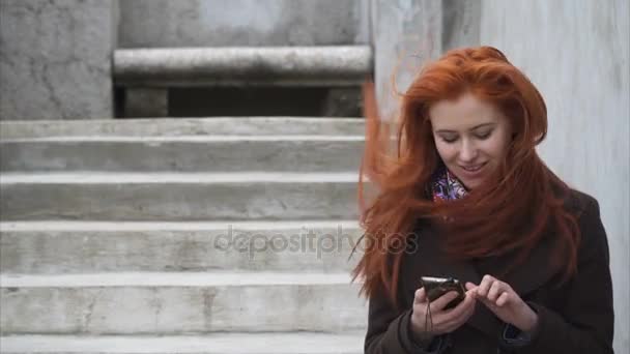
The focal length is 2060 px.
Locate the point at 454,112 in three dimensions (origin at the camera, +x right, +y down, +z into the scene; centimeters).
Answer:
(23, -11, 340)

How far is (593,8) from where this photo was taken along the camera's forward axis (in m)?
5.23

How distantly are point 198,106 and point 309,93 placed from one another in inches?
28.0

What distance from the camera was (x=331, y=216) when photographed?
830 centimetres

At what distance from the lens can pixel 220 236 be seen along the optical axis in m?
7.69

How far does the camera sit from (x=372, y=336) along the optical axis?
367cm

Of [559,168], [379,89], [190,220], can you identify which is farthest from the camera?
[379,89]

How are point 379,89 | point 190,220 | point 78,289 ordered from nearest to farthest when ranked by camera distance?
point 78,289
point 190,220
point 379,89

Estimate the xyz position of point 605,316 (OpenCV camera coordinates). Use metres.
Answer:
(0.48, 0.23, 3.38)

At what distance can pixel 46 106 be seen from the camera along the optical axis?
11766 millimetres

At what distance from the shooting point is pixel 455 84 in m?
3.39

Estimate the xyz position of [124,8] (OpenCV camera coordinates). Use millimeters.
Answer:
(-1146, -1015, 12398)

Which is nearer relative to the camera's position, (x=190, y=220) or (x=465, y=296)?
(x=465, y=296)

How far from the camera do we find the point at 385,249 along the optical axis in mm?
3604

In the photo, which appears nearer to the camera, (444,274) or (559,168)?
(444,274)

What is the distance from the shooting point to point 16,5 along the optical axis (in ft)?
37.8

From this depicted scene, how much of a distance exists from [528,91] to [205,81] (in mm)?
8703

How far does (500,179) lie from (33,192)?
514cm

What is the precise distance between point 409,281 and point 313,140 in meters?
5.52

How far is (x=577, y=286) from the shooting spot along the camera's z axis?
3.40m

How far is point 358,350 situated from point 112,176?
102 inches

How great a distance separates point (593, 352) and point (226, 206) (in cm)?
508

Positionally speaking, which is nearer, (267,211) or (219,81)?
(267,211)
